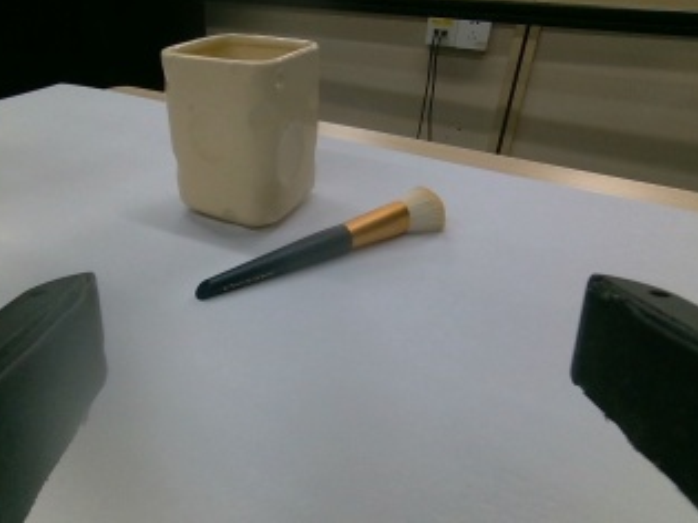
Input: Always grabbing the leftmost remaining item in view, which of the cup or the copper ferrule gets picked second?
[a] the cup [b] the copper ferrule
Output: b
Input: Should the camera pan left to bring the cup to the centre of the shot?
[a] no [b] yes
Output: b
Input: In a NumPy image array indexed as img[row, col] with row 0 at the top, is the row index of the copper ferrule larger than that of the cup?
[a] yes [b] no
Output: a
